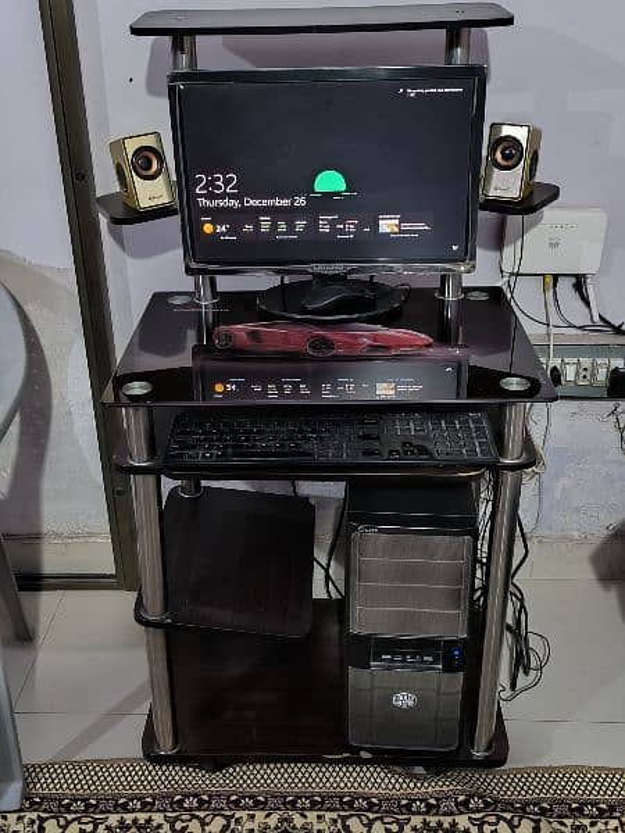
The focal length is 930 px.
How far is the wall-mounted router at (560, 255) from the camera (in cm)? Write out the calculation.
Edges: (594, 208), (594, 323)
True size ≈ 23.9 cm
Size in pixels = 323 - 208 = 115 px
Distance from the camera = focal length × true size / size in pixels = 930 × 23.9 / 115 = 193.3 cm
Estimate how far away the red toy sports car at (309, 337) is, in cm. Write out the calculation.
Edges: (212, 337), (433, 341)
True size ≈ 38.6 cm
Size in pixels = √((433 - 212)² + (341 - 337)²) = 221 px
Distance from the camera = focal length × true size / size in pixels = 930 × 38.6 / 221 = 162.4 cm
